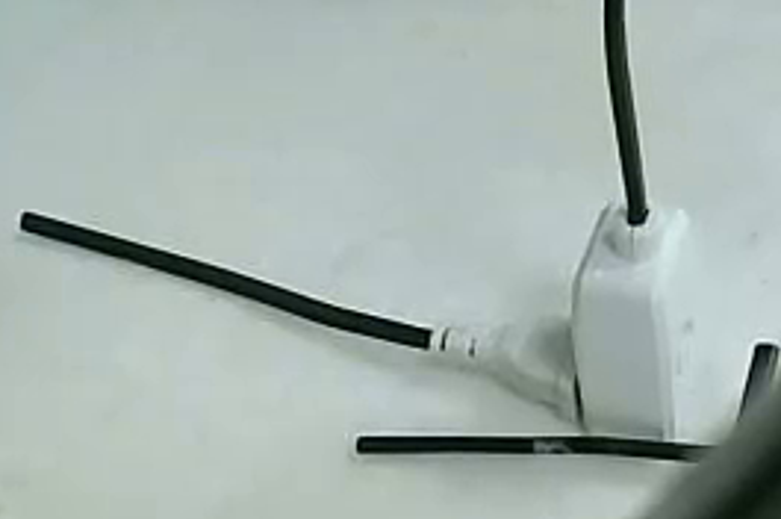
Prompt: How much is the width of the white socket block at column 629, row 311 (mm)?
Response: Approx. 22 mm.

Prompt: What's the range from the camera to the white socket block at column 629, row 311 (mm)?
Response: Approx. 259 mm.

